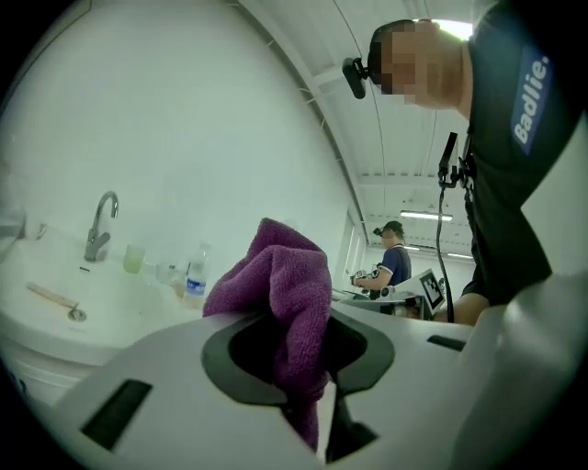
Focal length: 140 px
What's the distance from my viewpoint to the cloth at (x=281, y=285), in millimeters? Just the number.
80
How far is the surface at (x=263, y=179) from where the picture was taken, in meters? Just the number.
0.919
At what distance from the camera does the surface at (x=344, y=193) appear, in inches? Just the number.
96.6
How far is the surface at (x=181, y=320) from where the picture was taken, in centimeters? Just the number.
29.7
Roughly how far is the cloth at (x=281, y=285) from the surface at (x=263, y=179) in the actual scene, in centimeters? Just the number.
95.8
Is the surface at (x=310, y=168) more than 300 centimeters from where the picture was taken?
no
